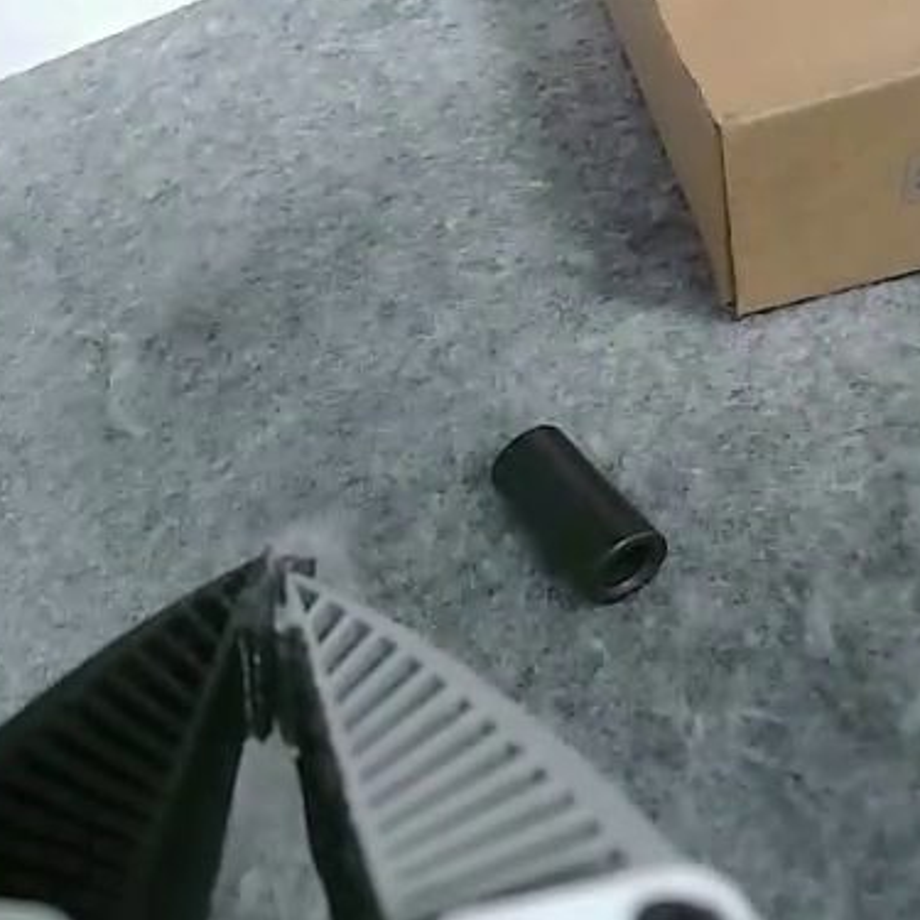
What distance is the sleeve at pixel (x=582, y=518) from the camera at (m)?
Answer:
Approximately 0.203 m.
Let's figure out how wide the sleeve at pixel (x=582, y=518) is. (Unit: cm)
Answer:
I'd say 1.9 cm.
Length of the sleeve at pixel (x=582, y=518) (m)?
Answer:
I make the sleeve at pixel (x=582, y=518) about 0.037 m.
